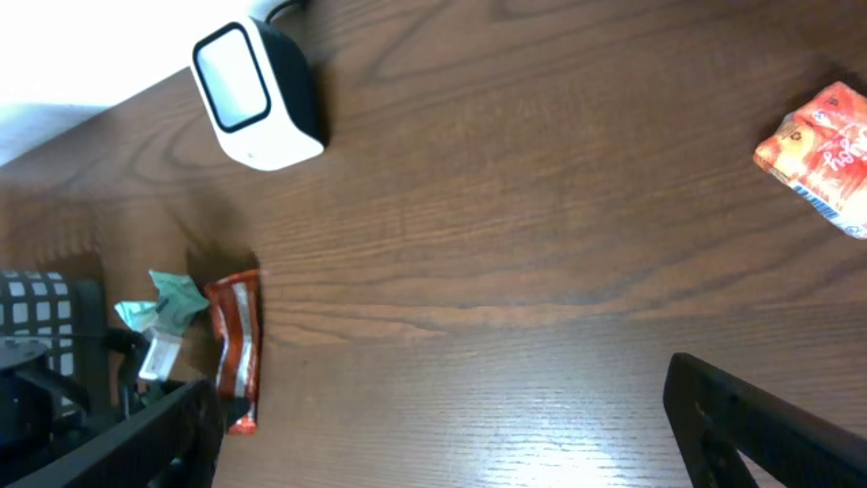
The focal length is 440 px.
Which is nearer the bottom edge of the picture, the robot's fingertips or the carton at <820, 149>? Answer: The robot's fingertips are closer to the bottom edge than the carton at <820, 149>.
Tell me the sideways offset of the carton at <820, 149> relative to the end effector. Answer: About 21.4cm to the right.
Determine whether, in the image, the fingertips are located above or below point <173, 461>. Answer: In the image, the fingertips are above point <173, 461>.
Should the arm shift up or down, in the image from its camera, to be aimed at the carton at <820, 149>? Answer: Shift up.
